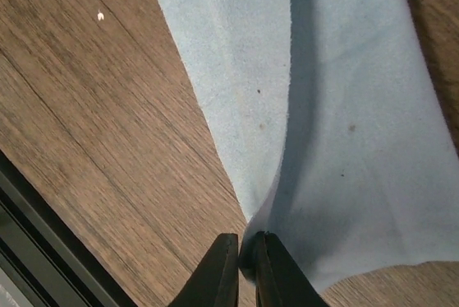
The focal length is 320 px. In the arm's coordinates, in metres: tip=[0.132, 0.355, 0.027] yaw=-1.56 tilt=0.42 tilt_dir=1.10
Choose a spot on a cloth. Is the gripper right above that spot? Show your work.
Cloth: at (293, 32)
Spot straight below the gripper: (246, 251)
Gap right in the picture ≈ 0.011 m
Gap up in the picture ≈ 0.062 m
Picture right, in the arm's axes = (cos(yaw), sin(yaw)) = (cos(-1.56), sin(-1.56)) = (0.011, -1.000)
Picture up, in the arm's axes = (-sin(yaw), cos(yaw)) = (1.000, 0.011)
Move = gap right · picture right + gap up · picture up = 0.011 · (0.011, -1.000) + 0.062 · (1.000, 0.011) = (0.062, -0.010) m
Target = tip + move = (0.132, 0.355) + (0.062, -0.010) = (0.194, 0.345) m
Length of the move = √(0.062² + (-0.010)²) = 0.063 m
Lined up (within 0.02 m)? 0.063 ≥ 0.02, so no
